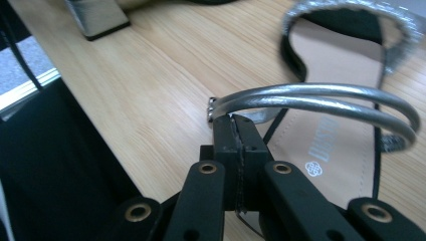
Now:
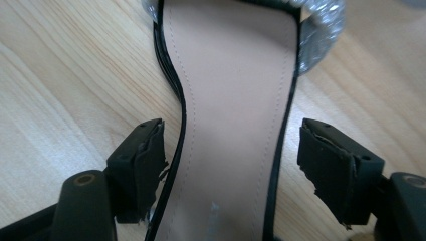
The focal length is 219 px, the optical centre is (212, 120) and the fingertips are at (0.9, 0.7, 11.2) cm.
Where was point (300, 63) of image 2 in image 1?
[386, 68]
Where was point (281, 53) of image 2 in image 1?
[369, 60]
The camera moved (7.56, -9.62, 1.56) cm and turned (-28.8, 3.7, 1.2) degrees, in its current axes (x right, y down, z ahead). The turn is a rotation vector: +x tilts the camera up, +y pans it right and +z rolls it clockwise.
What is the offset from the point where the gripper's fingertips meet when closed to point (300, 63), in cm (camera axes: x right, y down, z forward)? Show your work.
Match in image 1: (386, 68)
Lens distortion: small
Corrected for the turn = (386, 68) rotated by (28.8, -3.7, -1.2) degrees = (409, -75)
Parallax in y = -75 - 63 = -138 px
Pixels from centre = -75 - 120 = -195 px
Depth = (focal length × move down - pixels from centre × move ahead) / parallax = (219 × (-9.62) - (-195) × 1.56) / (-138) = (-2106.78 - (-304.2)) / (-138) = -1802.58 / (-138) = 13.1 cm
Right of the camera = (x - centre x) × depth / focal length = (300 - 212) × 13.1 / 219 = 5.3 cm
Down from the camera = (y - centre y) × depth / focal length = (63 - 120) × 13.1 / 219 = -3.4 cm
Offset = (right, down, depth) - fingertips = (5.3, -3.4, 13.1) - (0.9, 0.7, 11.2) = (4.4, -4.1, 1.9) cm
If I closed now, would that point be between the fingertips? no
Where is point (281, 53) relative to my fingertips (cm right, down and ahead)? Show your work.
Match in image 1: (369, 60)
Lens distortion: small
Corrected for the turn = (369, 60) rotated by (28.8, -3.7, -1.2) degrees = (393, -89)
Parallax in y = -89 - 53 = -142 px
Pixels from centre = -89 - 120 = -209 px
Depth = (focal length × move down - pixels from centre × move ahead) / parallax = (219 × (-9.62) - (-209) × 1.56) / (-142) = (-2106.78 - (-326.04)) / (-142) = -1780.74 / (-142) = 12.5 cm
Right of the camera = (x - centre x) × depth / focal length = (281 - 212) × 12.5 / 219 = 3.9 cm
Down from the camera = (y - centre y) × depth / focal length = (53 - 120) × 12.5 / 219 = -3.8 cm
Offset = (right, down, depth) - fingertips = (3.9, -3.8, 12.5) - (0.9, 0.7, 11.2) = (3.0, -4.5, 1.3) cm
If I closed now, would that point be between the fingertips? no
